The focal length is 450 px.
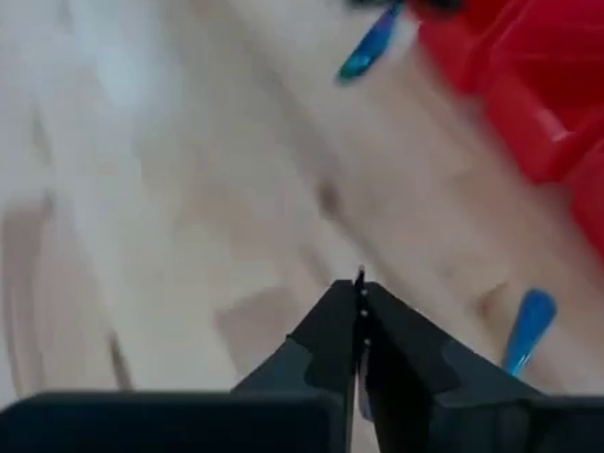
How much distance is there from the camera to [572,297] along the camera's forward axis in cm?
27.4

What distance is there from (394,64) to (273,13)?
0.382 ft

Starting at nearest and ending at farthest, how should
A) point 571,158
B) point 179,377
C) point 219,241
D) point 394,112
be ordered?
point 179,377 → point 219,241 → point 571,158 → point 394,112

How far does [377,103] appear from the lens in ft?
1.147

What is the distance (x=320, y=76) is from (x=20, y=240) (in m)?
0.237

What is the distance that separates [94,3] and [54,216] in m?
0.208

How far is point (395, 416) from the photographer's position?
2.99 inches

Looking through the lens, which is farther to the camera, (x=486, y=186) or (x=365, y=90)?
(x=365, y=90)

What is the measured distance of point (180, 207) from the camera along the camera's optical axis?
264 mm

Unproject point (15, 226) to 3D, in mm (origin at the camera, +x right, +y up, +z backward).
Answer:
(-150, 0, -240)

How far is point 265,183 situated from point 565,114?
0.276m

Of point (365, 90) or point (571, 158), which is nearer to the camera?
point (571, 158)

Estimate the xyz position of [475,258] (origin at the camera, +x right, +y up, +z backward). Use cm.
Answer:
(10.9, -2.0, -27.9)

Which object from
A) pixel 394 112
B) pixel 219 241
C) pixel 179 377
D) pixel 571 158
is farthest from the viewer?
pixel 394 112

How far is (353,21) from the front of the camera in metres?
0.411

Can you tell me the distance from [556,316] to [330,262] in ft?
0.458

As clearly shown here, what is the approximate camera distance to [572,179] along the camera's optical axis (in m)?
0.293

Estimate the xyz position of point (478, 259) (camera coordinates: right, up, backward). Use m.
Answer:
(0.111, -0.021, -0.278)

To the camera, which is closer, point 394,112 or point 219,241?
point 219,241

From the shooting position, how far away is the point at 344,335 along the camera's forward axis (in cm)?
7.5

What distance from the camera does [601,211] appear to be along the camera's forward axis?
0.280m

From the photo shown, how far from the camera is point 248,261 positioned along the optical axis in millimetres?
252

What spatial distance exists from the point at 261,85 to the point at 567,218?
242 mm
